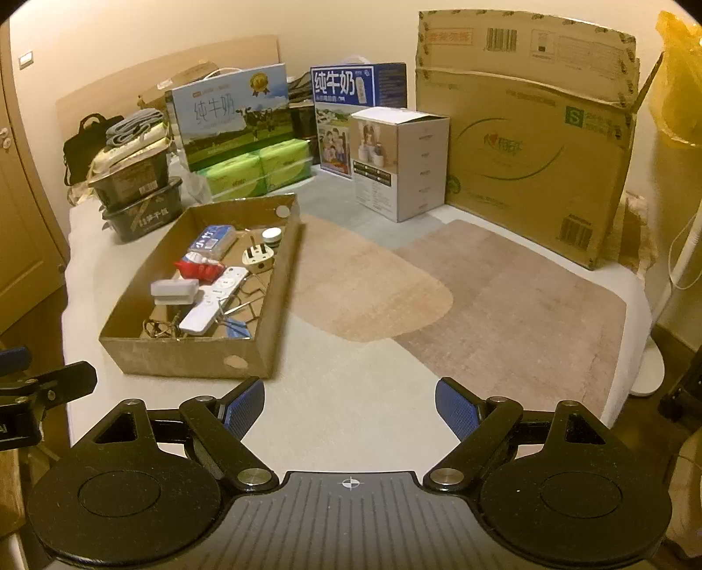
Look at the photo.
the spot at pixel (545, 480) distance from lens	2.0 in.
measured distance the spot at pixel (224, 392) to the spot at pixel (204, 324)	3.8 in.
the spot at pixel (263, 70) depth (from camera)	23.0 in.
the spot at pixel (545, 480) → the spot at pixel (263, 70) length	31.8 in.
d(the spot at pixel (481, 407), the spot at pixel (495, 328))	12.3 in.
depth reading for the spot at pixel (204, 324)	14.8 in.
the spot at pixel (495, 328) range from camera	14.7 in.
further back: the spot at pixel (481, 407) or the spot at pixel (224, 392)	The spot at pixel (224, 392).
